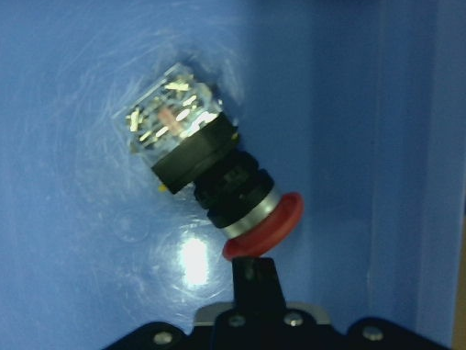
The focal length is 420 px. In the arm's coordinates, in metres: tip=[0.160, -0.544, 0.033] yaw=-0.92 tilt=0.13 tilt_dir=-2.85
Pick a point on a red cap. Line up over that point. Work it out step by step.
Red cap: at (271, 226)
Going straight down, the gripper lands at: (249, 235)
Offset right in the picture ≈ 0.008 m
Offset up in the picture ≈ 0.018 m
Picture right, in the arm's axes = (cos(yaw), sin(yaw)) = (cos(-0.92), sin(-0.92)) = (0.606, -0.796)
Picture up, in the arm's axes = (-sin(yaw), cos(yaw)) = (0.796, 0.606)
Move = offset right × picture right + offset up × picture up = 0.008 × (0.606, -0.796) + 0.018 × (0.796, 0.606) = (0.019, 0.005) m
New position = tip + move = (0.160, -0.544) + (0.019, 0.005) = (0.179, -0.539) m
Length of the move = √(0.019² + 0.005²) = 0.01965 m
Lined up already (within 0.02 m)? 0.01965 < 0.02, so yes
